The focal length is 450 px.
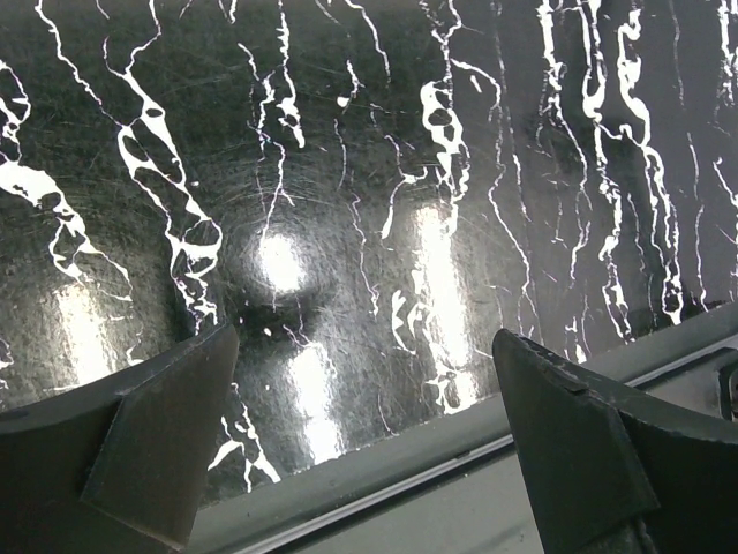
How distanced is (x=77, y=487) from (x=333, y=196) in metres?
0.20

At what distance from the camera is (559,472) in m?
0.10

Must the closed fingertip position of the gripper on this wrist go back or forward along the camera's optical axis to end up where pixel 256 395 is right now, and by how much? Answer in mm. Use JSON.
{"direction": "forward", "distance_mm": 89}

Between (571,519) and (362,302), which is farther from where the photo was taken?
(362,302)

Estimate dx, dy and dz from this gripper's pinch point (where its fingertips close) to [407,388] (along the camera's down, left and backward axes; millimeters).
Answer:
(45, -24, -123)

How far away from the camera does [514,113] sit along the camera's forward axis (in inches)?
11.53

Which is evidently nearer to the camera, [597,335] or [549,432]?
[549,432]

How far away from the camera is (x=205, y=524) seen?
0.23m

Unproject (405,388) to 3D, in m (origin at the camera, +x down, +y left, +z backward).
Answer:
(0.064, -0.021, -0.271)

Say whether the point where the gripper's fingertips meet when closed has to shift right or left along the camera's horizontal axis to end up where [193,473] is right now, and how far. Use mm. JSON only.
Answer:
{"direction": "left", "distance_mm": 43}

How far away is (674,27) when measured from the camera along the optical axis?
1.135 ft

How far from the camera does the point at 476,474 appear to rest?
29.2 centimetres

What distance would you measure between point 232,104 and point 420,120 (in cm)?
10.8

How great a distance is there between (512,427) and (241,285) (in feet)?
0.51

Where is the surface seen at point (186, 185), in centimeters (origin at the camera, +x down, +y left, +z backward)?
(-4.7, 9.1, -22.1)

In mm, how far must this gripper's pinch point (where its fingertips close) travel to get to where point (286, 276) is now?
104

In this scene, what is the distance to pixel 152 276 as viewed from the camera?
217 mm

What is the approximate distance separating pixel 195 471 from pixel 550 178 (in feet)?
0.92

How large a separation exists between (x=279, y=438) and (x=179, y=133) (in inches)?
6.52

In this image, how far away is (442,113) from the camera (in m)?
0.27

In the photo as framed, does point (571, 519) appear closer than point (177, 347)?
Yes

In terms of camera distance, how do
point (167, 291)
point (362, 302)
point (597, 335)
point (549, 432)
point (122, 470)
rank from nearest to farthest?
point (122, 470)
point (549, 432)
point (167, 291)
point (362, 302)
point (597, 335)

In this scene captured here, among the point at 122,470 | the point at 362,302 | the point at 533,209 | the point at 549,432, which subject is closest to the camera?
the point at 122,470

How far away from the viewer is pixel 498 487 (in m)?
0.30

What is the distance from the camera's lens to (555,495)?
10.1 centimetres

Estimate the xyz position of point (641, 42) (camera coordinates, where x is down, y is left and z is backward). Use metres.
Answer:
(-0.179, -0.204, -0.334)

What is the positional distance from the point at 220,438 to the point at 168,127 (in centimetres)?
15.8
